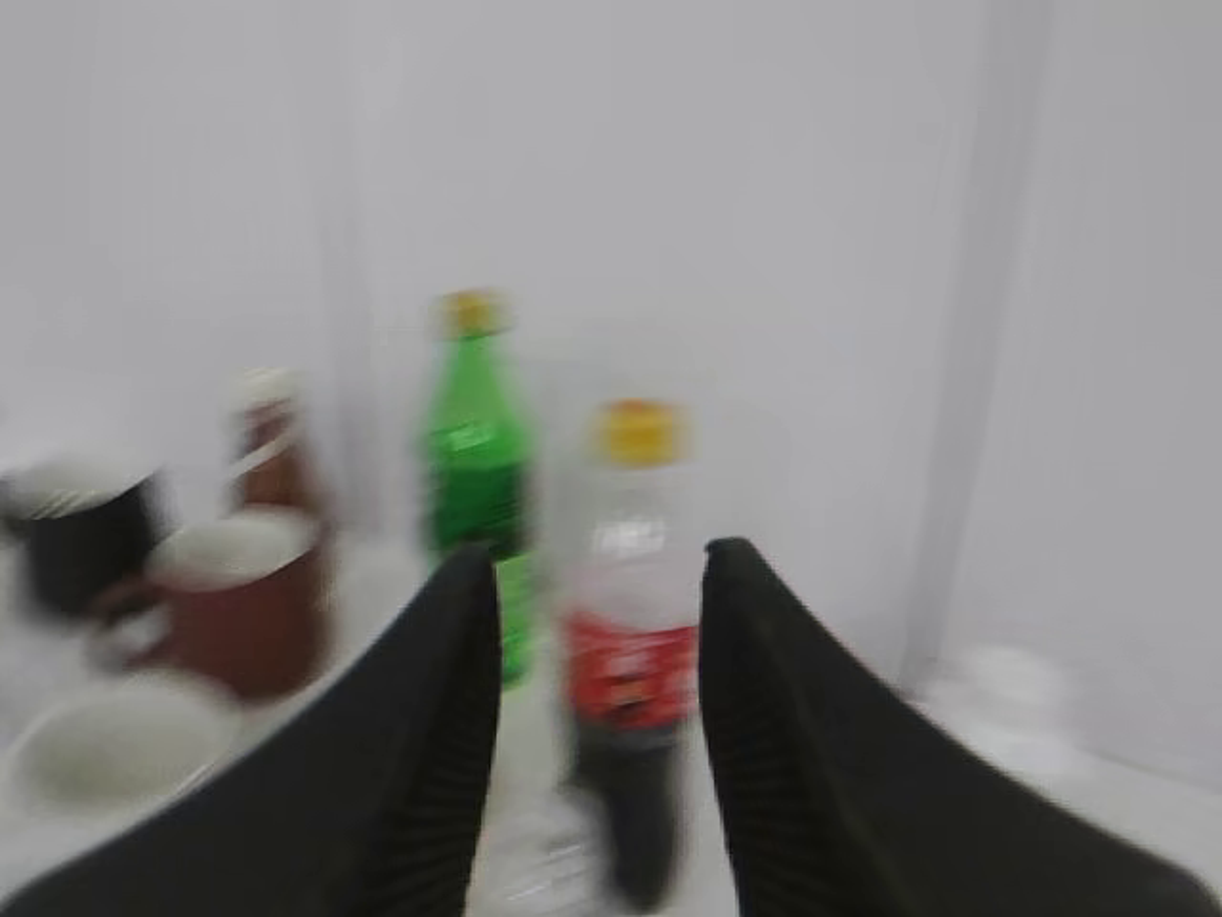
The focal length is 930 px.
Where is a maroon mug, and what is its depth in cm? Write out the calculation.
Location: (235, 581)
Opposite edges: (209, 522), (209, 677)
Size in the image = 677 − 522 = 155 px
True size ≈ 7.9 cm
Depth = focal length × true size / size in the image = 930 × 7.9 / 155 = 47.4 cm
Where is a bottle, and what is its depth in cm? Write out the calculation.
Location: (478, 444)
Opposite edges: (431, 489), (528, 487)
Size in the image = √((528 − 431)² + (489 − 487)²) = 97 px
True size ≈ 4.9 cm
Depth = focal length × true size / size in the image = 930 × 4.9 / 97 = 47.0 cm
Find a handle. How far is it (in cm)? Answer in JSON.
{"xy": [134, 600], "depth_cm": 53.9}
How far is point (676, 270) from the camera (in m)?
0.507
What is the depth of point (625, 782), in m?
0.371
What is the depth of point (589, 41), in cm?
47.1
